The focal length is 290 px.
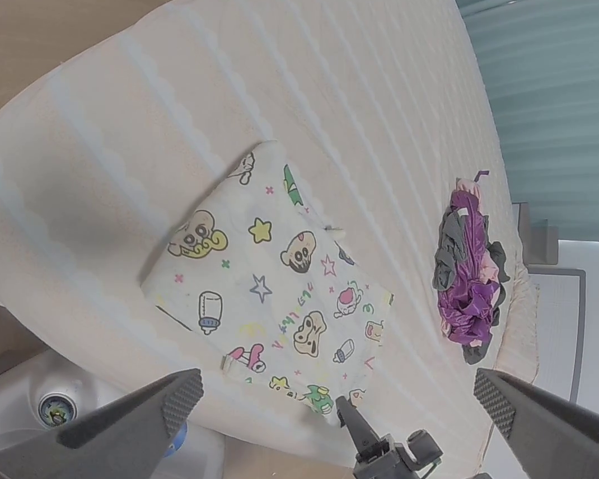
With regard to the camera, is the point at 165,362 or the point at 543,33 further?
the point at 543,33

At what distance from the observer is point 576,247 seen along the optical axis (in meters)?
1.54

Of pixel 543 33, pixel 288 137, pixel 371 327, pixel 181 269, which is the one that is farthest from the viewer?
pixel 543 33

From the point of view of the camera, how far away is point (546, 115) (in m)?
1.17

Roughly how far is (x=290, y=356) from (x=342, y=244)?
172 mm

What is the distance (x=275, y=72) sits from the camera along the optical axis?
1.051 ft

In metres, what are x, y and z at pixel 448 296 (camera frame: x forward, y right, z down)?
(0.630, 0.352, 0.139)

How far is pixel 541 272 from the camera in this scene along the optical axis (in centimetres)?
159.1

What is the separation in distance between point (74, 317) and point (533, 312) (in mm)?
2017

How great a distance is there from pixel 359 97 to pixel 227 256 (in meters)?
0.34

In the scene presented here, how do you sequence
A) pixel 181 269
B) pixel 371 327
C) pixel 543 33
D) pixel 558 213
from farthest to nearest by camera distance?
pixel 558 213, pixel 543 33, pixel 371 327, pixel 181 269

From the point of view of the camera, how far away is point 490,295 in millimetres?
647

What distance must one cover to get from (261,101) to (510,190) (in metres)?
2.06

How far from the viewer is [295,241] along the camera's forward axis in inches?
11.53

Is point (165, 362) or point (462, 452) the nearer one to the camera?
point (165, 362)

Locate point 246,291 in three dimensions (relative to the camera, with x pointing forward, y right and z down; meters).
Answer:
(0.254, -0.047, 0.046)

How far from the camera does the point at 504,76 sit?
1.17m

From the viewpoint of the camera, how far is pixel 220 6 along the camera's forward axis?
0.889ft

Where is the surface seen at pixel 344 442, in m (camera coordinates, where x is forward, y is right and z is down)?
(0.404, 0.063, 0.327)

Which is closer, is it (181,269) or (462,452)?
(181,269)

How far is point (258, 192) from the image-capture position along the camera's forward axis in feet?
0.88

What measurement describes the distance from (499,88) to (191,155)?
5.576 feet

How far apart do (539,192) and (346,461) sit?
2.03 metres
